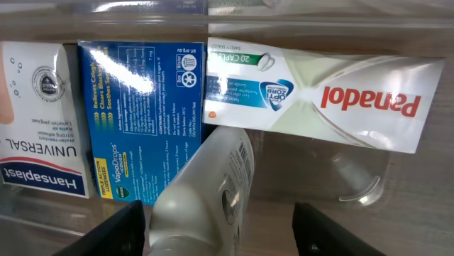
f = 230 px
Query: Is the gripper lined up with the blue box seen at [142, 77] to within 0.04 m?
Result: No
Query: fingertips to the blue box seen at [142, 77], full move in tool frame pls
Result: 0.049 m to the left, 0.041 m up, 0.065 m forward
